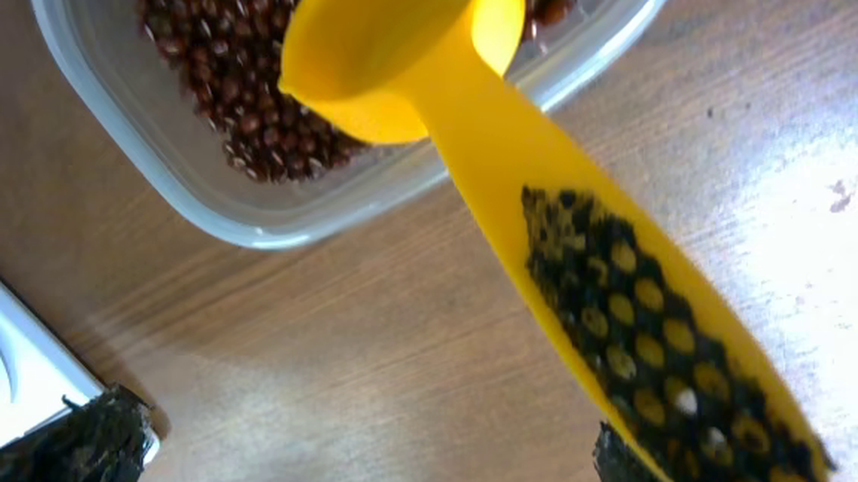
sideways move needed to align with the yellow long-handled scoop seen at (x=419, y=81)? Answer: Measured sideways from the fingers, the position of the yellow long-handled scoop seen at (x=419, y=81) is 0.8 centimetres to the right.
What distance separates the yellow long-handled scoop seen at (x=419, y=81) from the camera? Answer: The distance between the lens and the yellow long-handled scoop seen at (x=419, y=81) is 9.8 centimetres.
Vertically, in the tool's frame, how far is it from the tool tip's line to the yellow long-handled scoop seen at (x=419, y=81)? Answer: The vertical component of the yellow long-handled scoop seen at (x=419, y=81)'s offset from the gripper axis, in the wrist image, is 6.0 centimetres up.
